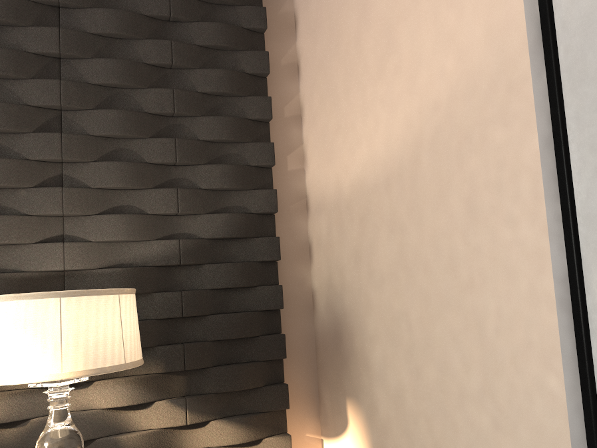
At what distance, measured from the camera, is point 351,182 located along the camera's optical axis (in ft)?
6.96

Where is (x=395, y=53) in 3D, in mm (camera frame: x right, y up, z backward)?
(299, 526, -1792)

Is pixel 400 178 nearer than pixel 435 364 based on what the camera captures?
No

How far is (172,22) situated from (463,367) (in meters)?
1.81

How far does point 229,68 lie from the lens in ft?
8.22

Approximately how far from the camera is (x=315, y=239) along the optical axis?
8.20 feet

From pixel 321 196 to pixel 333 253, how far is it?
0.86 feet

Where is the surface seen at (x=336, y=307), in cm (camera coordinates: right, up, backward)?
(15, -33, -229)

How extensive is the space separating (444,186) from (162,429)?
55.4 inches

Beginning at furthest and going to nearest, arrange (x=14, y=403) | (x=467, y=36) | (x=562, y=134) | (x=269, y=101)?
(x=269, y=101) → (x=14, y=403) → (x=467, y=36) → (x=562, y=134)

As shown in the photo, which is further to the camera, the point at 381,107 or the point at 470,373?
the point at 381,107

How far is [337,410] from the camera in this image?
7.53 feet

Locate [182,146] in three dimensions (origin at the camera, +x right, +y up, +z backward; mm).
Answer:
(-450, 306, -2360)

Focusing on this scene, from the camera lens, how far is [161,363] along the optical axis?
224 centimetres

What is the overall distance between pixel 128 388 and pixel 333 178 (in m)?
1.08

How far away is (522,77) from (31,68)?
1.78 m

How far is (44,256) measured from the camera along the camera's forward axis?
2.15 meters

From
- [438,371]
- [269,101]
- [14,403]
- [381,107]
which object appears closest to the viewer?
[438,371]

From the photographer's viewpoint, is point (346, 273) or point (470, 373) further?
point (346, 273)

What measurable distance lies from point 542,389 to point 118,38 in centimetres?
200

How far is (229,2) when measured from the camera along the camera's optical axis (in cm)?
252

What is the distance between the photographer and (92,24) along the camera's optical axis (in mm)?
2323

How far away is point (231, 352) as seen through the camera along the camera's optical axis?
2.35 m
